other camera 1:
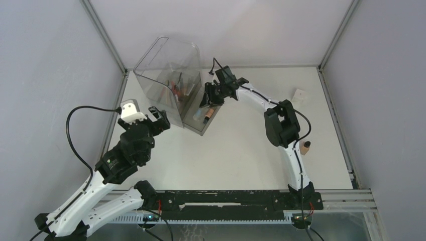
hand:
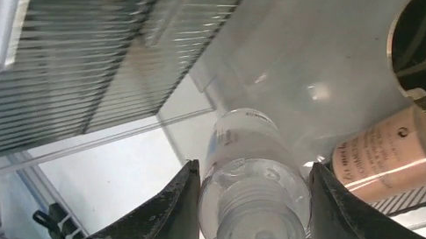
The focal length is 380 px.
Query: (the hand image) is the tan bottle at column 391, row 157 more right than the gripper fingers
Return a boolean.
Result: true
